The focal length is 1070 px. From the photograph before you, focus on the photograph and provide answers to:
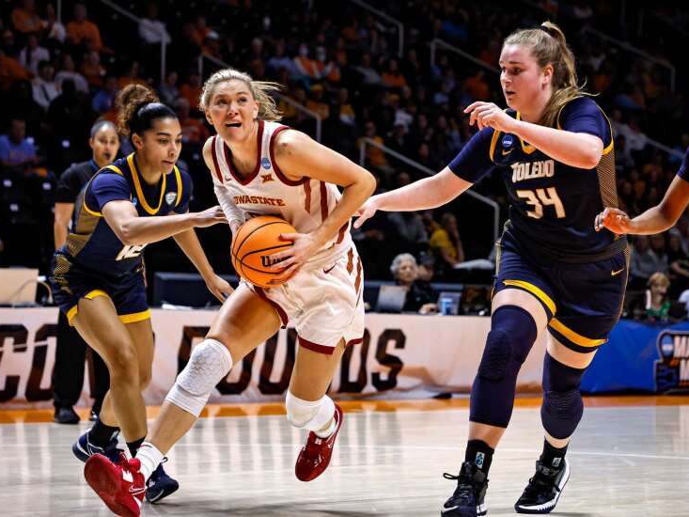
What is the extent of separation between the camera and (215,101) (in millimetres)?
4304

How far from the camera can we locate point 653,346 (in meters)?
11.6

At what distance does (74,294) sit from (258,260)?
1645 millimetres

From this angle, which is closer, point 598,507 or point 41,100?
point 598,507

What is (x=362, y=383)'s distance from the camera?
1034 centimetres

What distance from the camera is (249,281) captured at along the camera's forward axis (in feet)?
13.9

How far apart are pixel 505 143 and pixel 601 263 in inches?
24.5

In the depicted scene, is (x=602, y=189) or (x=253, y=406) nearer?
(x=602, y=189)

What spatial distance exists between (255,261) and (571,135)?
1286 millimetres

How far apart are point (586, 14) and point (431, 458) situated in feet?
57.0

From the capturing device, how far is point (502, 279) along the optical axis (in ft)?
14.1

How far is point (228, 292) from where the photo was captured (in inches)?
207

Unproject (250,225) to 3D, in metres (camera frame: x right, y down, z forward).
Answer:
(-0.37, -0.13, 4.19)

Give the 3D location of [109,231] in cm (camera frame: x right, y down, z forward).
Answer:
(-119, -14, 542)

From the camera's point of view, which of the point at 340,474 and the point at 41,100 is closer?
the point at 340,474

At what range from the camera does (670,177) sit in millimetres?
18510

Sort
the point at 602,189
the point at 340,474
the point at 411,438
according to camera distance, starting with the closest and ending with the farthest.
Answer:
the point at 602,189 < the point at 340,474 < the point at 411,438

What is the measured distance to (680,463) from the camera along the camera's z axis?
19.5ft

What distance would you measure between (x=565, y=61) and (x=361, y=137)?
1075 centimetres

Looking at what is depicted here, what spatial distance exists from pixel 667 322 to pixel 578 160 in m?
8.21

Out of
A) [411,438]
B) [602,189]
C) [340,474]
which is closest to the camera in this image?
[602,189]

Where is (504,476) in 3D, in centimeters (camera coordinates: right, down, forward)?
(82, 111, 546)

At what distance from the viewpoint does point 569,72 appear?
4.30m
